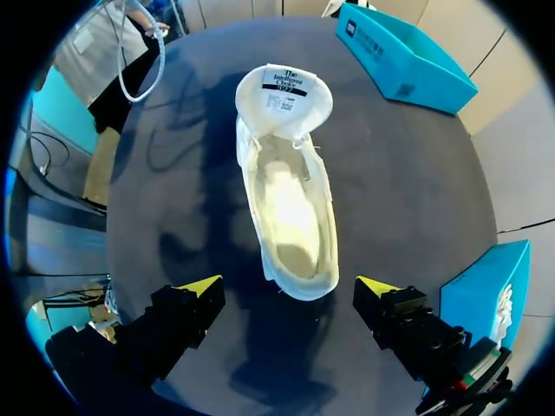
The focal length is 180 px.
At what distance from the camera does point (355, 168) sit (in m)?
0.271

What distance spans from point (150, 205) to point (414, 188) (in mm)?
464

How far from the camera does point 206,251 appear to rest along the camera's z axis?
240mm

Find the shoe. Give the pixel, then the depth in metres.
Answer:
[290, 200], 0.236 metres

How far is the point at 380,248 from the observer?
248mm

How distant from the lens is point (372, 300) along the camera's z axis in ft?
0.252

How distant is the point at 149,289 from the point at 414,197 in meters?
0.487

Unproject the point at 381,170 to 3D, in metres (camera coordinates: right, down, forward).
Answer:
(0.154, -0.072, 0.273)

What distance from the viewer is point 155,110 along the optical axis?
0.290 meters

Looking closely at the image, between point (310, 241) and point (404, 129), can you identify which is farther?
point (404, 129)

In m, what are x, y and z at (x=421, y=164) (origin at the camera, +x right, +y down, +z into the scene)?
(0.255, -0.095, 0.280)

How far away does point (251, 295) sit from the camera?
232 mm

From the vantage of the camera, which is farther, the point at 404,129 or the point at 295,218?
the point at 404,129

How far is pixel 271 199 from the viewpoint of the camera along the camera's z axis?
0.232 metres

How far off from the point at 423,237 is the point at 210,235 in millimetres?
347

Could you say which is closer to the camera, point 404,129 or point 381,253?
point 381,253

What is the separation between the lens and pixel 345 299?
23.4 cm

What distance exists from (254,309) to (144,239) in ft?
0.722
